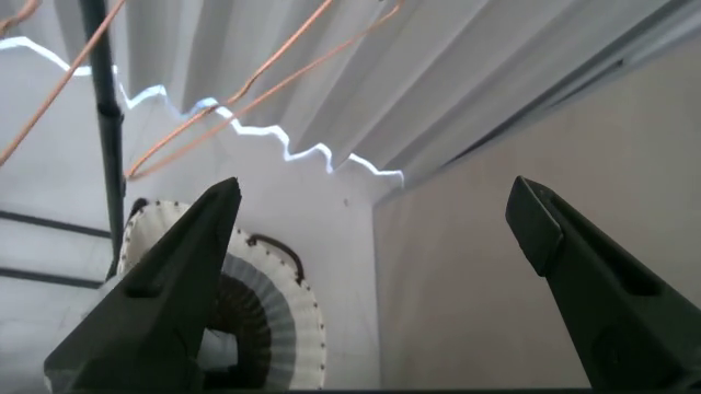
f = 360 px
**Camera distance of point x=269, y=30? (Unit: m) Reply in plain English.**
Point x=269, y=30 sits 1.019 m from the camera.

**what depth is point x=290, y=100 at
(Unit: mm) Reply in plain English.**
From the viewpoint of this photo, point x=290, y=100 is 1280 mm away.

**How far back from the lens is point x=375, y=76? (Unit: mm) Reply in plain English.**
In camera coordinates, point x=375, y=76 has a depth of 1123 mm.

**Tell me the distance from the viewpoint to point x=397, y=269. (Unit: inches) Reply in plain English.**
Measured from the camera, point x=397, y=269 is 52.5 in away.

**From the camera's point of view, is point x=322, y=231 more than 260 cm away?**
no

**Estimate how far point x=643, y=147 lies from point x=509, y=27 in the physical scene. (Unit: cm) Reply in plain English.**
As the crow flies, point x=509, y=27 to point x=643, y=147 is 44.8 cm.

